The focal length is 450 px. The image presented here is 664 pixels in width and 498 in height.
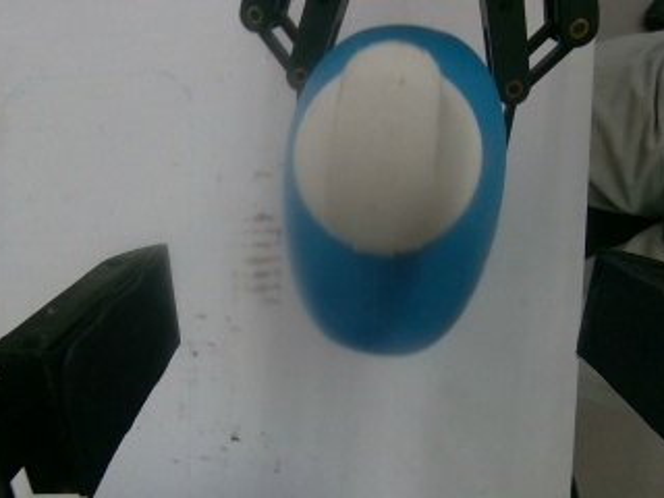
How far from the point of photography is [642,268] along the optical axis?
8.1 centimetres

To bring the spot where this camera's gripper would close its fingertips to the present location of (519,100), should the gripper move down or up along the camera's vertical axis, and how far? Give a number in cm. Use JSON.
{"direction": "up", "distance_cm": 5.6}

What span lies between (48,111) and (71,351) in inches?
15.86

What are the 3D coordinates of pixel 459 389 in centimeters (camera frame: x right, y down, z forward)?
(9.5, 10.5, 33.5)

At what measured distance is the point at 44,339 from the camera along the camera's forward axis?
0.061m

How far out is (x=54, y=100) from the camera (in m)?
0.381

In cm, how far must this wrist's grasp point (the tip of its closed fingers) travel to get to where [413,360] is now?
24.5

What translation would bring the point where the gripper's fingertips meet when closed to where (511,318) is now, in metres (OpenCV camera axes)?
(0.121, 0.043, 0.215)

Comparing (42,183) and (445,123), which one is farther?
(42,183)

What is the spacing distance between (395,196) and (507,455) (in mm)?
329

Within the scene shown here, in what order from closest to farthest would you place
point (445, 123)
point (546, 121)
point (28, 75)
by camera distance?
point (445, 123), point (546, 121), point (28, 75)

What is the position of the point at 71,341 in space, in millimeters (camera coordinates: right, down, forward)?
(-37, 13, 63)

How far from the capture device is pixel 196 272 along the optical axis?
36.6 cm

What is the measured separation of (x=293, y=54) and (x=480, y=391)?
0.280 metres

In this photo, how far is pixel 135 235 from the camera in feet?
1.226

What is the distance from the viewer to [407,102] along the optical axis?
0.068 m

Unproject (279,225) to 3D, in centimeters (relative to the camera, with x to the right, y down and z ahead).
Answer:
(-4.1, -1.9, 35.4)

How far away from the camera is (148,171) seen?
0.370m

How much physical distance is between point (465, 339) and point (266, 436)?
17.5cm

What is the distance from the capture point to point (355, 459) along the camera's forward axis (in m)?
0.349

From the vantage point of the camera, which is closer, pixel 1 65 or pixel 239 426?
pixel 239 426

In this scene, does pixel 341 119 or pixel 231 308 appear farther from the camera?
pixel 231 308

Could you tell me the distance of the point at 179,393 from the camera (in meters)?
0.371

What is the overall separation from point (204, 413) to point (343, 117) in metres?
0.352

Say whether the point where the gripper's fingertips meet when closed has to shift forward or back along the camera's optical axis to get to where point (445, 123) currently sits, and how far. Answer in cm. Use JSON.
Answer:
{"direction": "back", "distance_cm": 4.5}

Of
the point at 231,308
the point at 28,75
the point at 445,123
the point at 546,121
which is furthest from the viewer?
the point at 28,75

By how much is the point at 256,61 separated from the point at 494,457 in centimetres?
35.3
